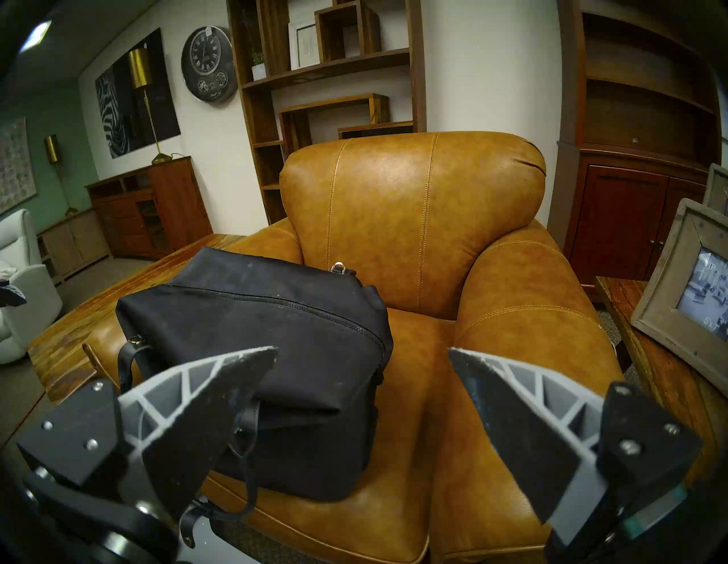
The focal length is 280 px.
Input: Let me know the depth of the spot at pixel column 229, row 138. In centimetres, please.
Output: Approximately 207.8 centimetres.
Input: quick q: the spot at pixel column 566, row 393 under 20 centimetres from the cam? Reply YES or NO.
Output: YES
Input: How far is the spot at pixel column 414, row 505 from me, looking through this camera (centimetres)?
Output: Maybe 34.8 centimetres.
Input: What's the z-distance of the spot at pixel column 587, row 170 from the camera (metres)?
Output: The depth is 1.046 metres.
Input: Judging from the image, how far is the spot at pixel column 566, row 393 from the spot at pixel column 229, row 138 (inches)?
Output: approx 100.7 inches
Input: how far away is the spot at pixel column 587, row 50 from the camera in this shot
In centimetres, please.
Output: Estimated at 94.3 centimetres.
